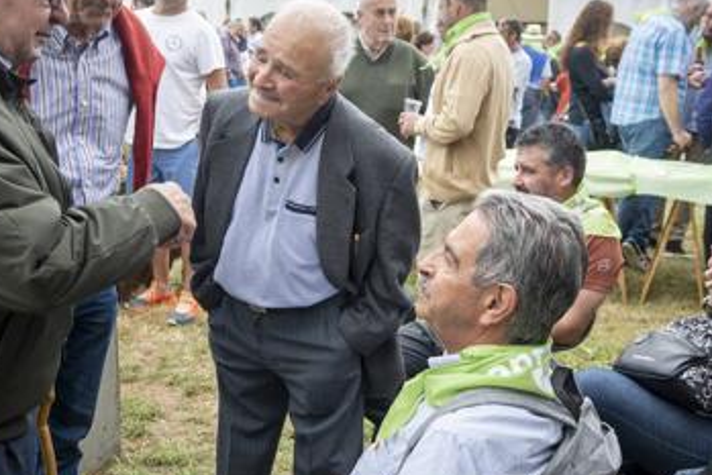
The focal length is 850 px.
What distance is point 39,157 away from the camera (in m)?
1.48

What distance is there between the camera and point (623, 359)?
278cm

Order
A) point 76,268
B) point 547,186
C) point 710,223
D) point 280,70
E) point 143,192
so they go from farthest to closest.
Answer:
point 710,223, point 547,186, point 280,70, point 143,192, point 76,268

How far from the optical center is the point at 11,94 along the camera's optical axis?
5.01 feet

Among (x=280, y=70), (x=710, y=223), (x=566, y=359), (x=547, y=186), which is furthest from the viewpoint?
(x=710, y=223)

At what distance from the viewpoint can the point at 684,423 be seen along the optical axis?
2.62m

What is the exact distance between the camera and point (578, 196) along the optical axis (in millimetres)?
3234

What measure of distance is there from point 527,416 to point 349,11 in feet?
46.5

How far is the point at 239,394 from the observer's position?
257 cm

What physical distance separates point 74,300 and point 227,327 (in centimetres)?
115

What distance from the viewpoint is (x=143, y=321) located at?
5362mm

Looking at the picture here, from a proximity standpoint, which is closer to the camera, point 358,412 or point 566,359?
point 358,412

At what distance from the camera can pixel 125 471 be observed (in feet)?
11.5

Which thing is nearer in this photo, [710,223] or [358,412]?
[358,412]

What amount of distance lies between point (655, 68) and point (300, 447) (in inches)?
218

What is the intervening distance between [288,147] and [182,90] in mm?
3037

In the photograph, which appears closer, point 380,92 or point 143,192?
point 143,192

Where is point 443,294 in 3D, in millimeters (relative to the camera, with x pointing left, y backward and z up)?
(-177, -1721, -117)

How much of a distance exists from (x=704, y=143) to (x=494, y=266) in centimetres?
620

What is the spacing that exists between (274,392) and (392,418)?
0.96 m

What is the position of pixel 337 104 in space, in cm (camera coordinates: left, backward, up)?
(5, -241, 37)

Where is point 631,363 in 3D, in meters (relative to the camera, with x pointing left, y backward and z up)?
(-0.88, -2.72, -0.41)

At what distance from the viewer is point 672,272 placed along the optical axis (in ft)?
23.9
